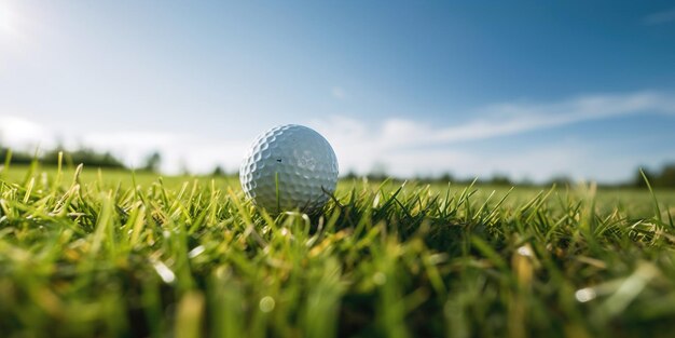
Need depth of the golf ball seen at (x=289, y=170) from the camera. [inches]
7.9 inches
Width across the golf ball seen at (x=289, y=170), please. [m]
0.043 meters
